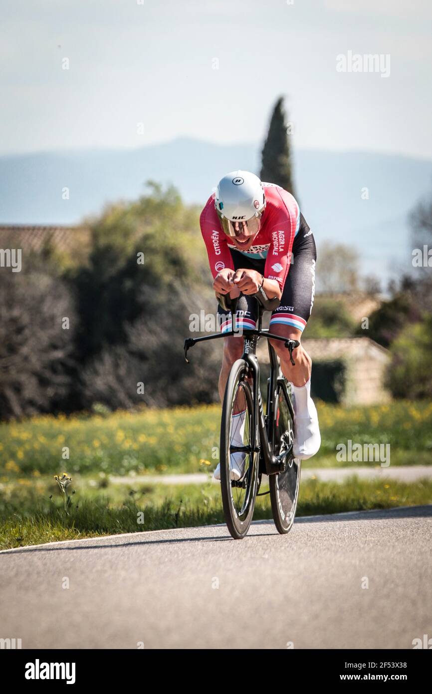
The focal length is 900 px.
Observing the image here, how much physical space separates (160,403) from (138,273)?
26.1 ft

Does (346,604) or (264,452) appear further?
(264,452)

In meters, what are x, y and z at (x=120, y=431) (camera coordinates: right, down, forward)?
(-2.18, 1.92, 20.45)

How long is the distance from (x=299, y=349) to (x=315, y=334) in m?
39.6

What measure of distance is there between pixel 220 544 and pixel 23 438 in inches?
655

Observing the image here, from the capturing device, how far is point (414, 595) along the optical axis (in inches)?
165

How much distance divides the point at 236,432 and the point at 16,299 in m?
33.2

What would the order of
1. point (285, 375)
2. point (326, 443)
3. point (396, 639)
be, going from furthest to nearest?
point (326, 443) > point (285, 375) > point (396, 639)

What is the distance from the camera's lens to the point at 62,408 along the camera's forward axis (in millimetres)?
38406

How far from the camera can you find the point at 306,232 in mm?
6410

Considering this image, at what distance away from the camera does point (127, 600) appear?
4059mm

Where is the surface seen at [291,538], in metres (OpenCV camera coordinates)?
(0.48, 1.21, 5.68)

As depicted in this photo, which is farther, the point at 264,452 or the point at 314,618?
the point at 264,452

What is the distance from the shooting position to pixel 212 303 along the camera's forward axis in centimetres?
3381

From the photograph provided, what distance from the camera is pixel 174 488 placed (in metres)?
13.3

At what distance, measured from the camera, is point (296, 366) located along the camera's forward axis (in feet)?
20.2

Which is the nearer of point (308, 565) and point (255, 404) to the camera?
point (308, 565)

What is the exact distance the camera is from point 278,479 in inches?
242

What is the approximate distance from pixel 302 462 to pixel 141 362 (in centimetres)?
1888

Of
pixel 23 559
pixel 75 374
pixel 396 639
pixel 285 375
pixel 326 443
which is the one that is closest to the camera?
pixel 396 639

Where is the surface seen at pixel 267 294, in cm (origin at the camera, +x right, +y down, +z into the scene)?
(32, -33, 564)

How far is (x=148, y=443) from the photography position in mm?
18375

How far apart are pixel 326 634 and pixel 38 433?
765 inches
